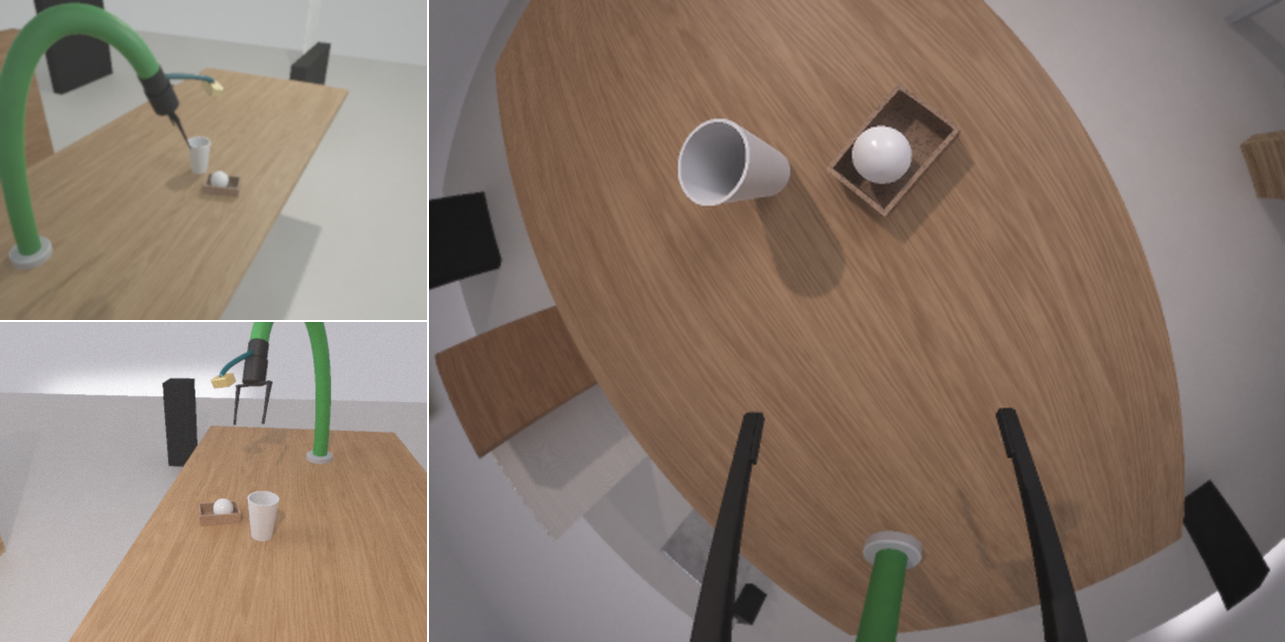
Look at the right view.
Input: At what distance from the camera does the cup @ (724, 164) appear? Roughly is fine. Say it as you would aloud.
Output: Twenty-eight centimetres
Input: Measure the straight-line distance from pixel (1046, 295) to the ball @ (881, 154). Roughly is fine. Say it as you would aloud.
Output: Twenty centimetres
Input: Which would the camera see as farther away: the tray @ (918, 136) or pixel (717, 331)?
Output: Pixel (717, 331)
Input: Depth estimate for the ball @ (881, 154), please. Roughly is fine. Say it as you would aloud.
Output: Twenty-five centimetres
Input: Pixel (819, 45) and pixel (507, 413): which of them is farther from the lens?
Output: Pixel (507, 413)
